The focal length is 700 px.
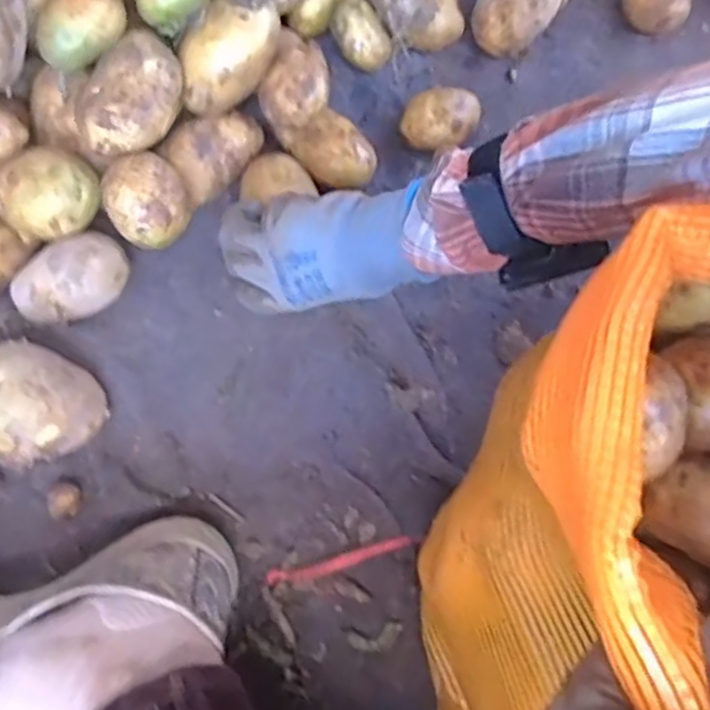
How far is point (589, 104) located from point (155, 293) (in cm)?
34.5

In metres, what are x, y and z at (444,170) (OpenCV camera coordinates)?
(0.048, -0.101, 0.382)

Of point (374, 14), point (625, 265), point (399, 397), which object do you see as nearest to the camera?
point (625, 265)

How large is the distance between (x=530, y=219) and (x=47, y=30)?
0.36 m

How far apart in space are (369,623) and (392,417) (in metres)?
0.14

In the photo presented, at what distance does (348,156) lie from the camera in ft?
1.77

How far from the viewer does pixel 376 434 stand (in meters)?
0.52

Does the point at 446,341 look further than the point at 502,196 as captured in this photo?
Yes

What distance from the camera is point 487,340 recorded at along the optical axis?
0.55 metres

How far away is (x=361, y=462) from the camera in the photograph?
0.51 meters

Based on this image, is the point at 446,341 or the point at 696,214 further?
the point at 446,341

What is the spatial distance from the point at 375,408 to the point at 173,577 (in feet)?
0.60

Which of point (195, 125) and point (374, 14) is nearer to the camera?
point (195, 125)

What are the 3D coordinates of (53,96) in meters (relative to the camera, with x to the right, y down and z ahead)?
(-0.227, -0.194, 0.497)

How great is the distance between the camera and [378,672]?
46.9cm

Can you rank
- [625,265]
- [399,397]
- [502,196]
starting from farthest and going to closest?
[399,397] → [502,196] → [625,265]

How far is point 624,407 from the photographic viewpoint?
239 mm

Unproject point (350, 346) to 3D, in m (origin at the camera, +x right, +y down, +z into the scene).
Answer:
(-0.005, -0.008, 0.537)

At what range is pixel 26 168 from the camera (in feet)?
1.52

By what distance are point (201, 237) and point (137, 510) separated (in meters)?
0.21

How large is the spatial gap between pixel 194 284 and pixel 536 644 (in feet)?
1.14

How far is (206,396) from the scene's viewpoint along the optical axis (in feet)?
1.69

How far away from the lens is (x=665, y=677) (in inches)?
8.47
